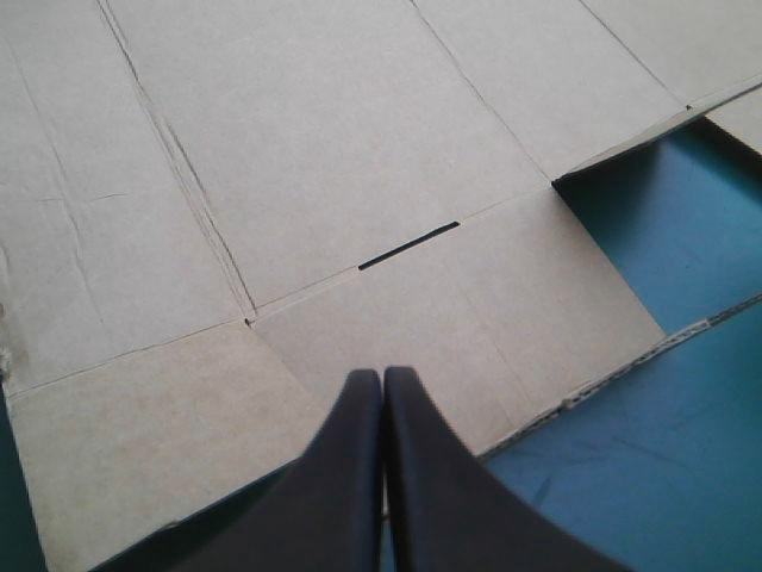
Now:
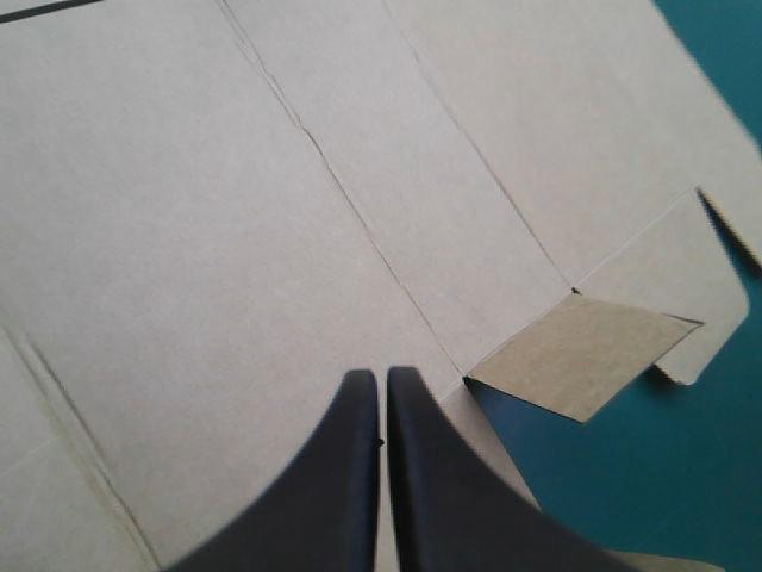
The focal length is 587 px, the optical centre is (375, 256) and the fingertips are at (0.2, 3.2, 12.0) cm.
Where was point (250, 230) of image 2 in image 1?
[346, 59]
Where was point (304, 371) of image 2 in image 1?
[387, 164]
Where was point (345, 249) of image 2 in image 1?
[433, 76]
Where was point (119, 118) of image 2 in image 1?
out of view
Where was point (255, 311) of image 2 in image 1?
[344, 117]
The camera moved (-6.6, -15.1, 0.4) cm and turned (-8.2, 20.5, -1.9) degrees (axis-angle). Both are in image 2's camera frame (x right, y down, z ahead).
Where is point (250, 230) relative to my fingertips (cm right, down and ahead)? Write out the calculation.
Same point in image 1: (346, 59)
Lens distortion: small
Without the rotation = (346, 59) rotated by (8.2, -20.5, 1.9) degrees = (121, -68)
Disparity in y = -68 - 230 = -298 px
Pixels from centre = -68 - 256 = -324 px
Depth = (focal length × move down - pixels from centre × move ahead) / disparity = (587 × (-15.1) - (-324) × 0.4) / (-298) = (-8863.7 - (-129.6)) / (-298) = -8734.1 / (-298) = 29.3 cm
Right of the camera = (x - centre x) × depth / focal length = (250 - 375) × 29.3 / 587 = -6.2 cm
Down from the camera = (y - centre y) × depth / focal length = (230 - 256) × 29.3 / 587 = -1.3 cm
From the fingertips = (right, down, depth) - fingertips = (-6.2, -1.3, 29.3) - (0.2, 3.2, 12.0) = (-6.4, -4.5, 17.3) cm
If I closed now, would that point be between the fingertips? no
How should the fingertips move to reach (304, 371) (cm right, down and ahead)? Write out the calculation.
Same point in image 1: (387, 164)
Lens distortion: small
Without the rotation = (387, 164) rotated by (8.2, -20.5, 1.9) degrees = (170, 63)
Disparity in y = 63 - 371 = -308 px
Pixels from centre = 63 - 256 = -193 px
Depth = (focal length × move down - pixels from centre × move ahead) / disparity = (587 × (-15.1) - (-193) × 0.4) / (-308) = (-8863.7 - (-77.2)) / (-308) = -8786.5 / (-308) = 28.5 cm
Right of the camera = (x - centre x) × depth / focal length = (304 - 375) × 28.5 / 587 = -3.4 cm
Down from the camera = (y - centre y) × depth / focal length = (371 - 256) × 28.5 / 587 = 5.6 cm
From the fingertips = (right, down, depth) - fingertips = (-3.4, 5.6, 28.5) - (0.2, 3.2, 12.0) = (-3.6, 2.4, 16.5) cm
If I closed now, would that point be between the fingertips? no
